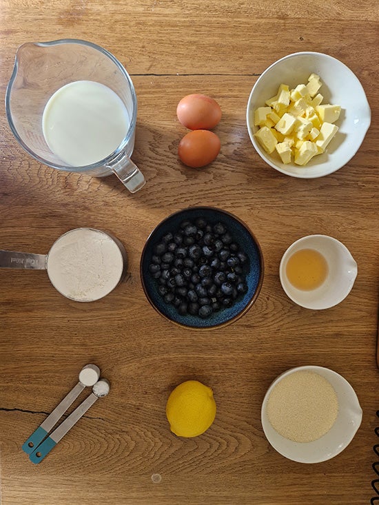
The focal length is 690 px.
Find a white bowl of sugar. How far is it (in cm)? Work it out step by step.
Position in the image: (310, 414)
Edge pixels: (262, 425), (358, 402)
Size in the image = sqrt((358 - 262)^2 + (425 - 402)^2) = 99 px
Physical size: about 12.1 cm
Distance = focal length * physical size / size in the image = 690 * 12.1 / 99 = 84.3 cm
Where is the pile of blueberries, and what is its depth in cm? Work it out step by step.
Position in the image: (199, 268)
Edge pixels: (160, 240), (238, 295)
Size in the image = sqrt((238 - 160)^2 + (295 - 240)^2) = 95 px
Physical size: about 11.3 cm
Distance = focal length * physical size / size in the image = 690 * 11.3 / 95 = 82.1 cm
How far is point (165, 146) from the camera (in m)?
0.83
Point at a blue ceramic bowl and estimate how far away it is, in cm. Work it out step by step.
Position in the image: (237, 237)
Edge pixels: (147, 299), (256, 240)
Size in the image = sqrt((256 - 147)^2 + (299 - 240)^2) = 124 px
Physical size: about 14.7 cm
Distance = focal length * physical size / size in the image = 690 * 14.7 / 124 = 81.8 cm
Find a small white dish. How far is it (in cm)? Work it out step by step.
Position in the image: (331, 93)
Edge pixels: (287, 56), (344, 165)
Size in the image = sqrt((344 - 287)^2 + (165 - 56)^2) = 123 px
Physical size: about 14.5 cm
Distance = focal length * physical size / size in the image = 690 * 14.5 / 123 = 81.3 cm
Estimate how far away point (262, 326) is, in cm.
83.8
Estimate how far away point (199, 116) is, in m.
0.80
